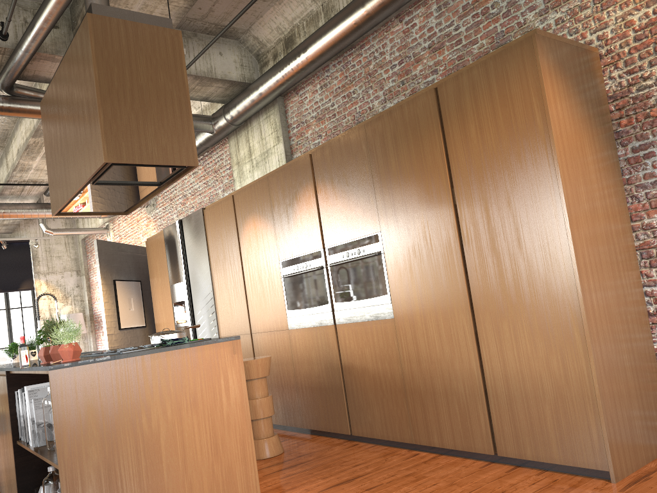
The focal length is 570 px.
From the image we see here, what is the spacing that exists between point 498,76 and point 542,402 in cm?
233

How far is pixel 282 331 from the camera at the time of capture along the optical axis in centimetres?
662

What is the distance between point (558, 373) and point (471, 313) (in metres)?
0.81

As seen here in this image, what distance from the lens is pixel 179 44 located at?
13.7 ft

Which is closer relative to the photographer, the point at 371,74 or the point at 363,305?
the point at 363,305

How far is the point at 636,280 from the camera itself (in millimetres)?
4177

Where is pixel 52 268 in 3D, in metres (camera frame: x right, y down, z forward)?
(-7.84, 0.11, 16.15)

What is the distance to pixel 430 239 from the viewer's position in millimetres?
4714

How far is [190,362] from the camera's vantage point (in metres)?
3.79

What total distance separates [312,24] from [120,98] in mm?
3935

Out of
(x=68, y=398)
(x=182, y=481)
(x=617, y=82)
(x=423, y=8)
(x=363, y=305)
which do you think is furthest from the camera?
(x=423, y=8)

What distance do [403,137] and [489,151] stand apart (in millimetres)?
917

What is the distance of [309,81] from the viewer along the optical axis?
739cm

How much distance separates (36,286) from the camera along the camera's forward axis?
624 inches

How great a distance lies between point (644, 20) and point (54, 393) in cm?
471

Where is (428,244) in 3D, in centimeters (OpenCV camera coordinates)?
(83, -17, 473)

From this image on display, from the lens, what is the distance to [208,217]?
7.94 meters

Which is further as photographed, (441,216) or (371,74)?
(371,74)

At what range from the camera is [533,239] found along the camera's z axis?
3.95 m

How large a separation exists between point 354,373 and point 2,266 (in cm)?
1339

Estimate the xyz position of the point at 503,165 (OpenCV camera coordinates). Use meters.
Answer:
(1.27, -0.71, 4.11)

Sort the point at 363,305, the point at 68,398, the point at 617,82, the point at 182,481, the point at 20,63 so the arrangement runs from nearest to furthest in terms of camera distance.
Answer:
the point at 68,398, the point at 182,481, the point at 617,82, the point at 363,305, the point at 20,63
